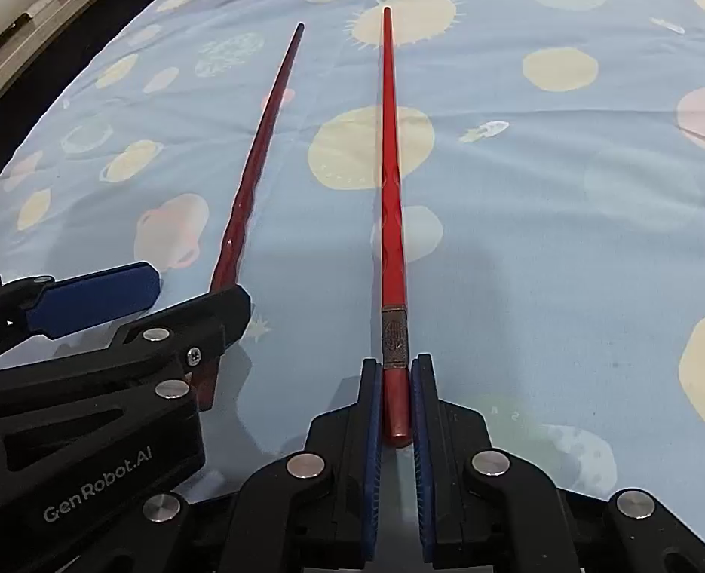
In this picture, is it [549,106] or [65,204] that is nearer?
[549,106]

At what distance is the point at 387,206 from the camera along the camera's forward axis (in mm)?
161

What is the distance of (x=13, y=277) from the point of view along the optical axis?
228mm

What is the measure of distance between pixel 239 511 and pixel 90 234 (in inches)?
7.96

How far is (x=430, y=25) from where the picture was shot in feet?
0.735

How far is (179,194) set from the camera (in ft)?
0.687

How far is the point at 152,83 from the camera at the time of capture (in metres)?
0.295

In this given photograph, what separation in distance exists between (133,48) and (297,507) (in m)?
0.429

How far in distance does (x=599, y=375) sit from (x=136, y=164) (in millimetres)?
246

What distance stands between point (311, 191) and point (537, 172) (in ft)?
0.282

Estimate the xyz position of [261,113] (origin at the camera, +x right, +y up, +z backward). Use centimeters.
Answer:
(-4.8, 8.7, -22.4)

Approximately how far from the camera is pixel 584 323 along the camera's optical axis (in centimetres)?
12.1

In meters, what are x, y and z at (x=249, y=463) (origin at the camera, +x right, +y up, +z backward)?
(-0.031, -0.053, -0.131)

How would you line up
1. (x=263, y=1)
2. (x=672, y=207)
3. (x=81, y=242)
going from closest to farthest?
(x=672, y=207) → (x=81, y=242) → (x=263, y=1)

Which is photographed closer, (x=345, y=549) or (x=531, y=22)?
(x=345, y=549)

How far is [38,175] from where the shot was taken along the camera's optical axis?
0.285 metres

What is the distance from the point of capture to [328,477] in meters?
0.078

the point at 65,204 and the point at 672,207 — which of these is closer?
the point at 672,207

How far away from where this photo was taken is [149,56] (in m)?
0.329

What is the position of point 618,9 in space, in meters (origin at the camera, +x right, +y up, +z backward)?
(0.141, 0.149, -0.189)

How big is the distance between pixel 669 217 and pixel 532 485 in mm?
108

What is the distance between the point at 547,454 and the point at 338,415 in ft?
0.179

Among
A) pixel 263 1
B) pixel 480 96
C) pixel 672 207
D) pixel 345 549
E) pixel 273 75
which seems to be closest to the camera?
pixel 345 549
